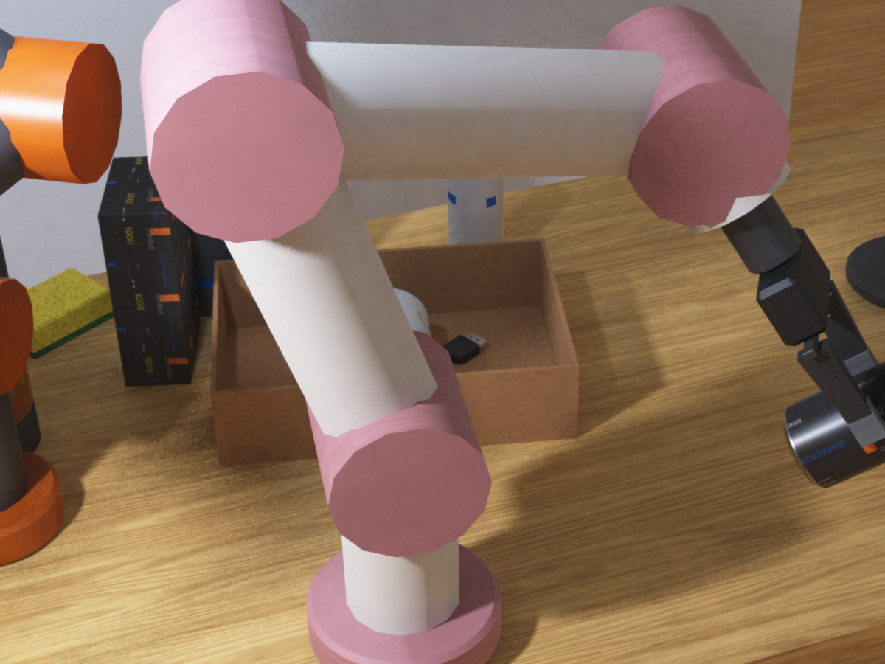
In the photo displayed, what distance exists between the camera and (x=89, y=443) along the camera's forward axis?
4.690ft

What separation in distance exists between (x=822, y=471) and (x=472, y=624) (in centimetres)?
27.3

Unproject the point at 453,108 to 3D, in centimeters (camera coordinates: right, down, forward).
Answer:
(0.7, -13.3, 100.3)

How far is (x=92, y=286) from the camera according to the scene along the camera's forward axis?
157.0 cm

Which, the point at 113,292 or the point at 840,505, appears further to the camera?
the point at 113,292

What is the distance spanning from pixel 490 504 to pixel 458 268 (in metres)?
0.275

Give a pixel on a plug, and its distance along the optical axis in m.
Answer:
[464, 347], 1.505 m

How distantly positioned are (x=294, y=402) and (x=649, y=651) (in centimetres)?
35.5

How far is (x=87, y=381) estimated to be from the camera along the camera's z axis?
59.10 inches

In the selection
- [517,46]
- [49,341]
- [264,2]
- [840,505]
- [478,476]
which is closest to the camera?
[264,2]

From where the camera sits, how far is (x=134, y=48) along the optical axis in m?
1.812

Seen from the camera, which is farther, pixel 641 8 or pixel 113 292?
pixel 641 8

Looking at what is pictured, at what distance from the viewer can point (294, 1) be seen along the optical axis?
6.048 feet

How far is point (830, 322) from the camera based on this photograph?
48.31 inches

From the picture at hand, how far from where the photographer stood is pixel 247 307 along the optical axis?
1547 millimetres

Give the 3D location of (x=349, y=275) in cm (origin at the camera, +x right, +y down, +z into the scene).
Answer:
(-5.6, -3.4, 101.6)

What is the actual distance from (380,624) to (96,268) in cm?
88.1

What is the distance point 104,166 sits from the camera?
3.429 ft

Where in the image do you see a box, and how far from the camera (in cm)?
(148,278), 142.8 cm
